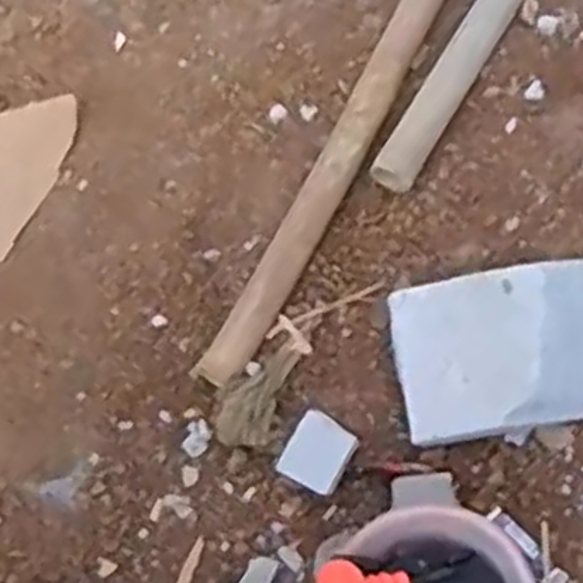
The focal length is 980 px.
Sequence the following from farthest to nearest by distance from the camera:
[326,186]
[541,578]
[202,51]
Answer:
[202,51]
[326,186]
[541,578]

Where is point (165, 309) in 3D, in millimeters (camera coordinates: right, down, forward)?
(-177, 26, 1403)

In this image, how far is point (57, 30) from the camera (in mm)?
1564

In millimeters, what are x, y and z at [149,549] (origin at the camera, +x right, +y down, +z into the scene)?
(-184, 336, 1273)

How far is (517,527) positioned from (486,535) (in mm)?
137

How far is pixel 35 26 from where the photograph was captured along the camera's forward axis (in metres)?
1.569

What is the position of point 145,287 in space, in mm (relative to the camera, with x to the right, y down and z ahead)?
(-206, -4, 1415)

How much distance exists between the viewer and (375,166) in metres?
1.411

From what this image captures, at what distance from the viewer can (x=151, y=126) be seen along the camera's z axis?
151.0 cm

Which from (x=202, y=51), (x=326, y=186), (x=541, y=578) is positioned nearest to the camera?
(x=541, y=578)

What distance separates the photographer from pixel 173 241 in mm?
1436

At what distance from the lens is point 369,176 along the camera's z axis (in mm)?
1418

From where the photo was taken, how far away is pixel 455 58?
4.639 feet

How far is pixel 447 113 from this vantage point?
4.627ft

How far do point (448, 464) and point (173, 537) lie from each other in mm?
371

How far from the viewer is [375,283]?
1.401m

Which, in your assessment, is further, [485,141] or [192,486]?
[485,141]

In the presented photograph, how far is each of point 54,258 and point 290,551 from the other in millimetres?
537

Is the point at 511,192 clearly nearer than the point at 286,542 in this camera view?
No

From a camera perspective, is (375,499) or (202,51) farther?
(202,51)

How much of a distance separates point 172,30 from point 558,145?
61.8cm

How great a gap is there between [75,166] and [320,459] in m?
0.572

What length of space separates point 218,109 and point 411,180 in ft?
1.073
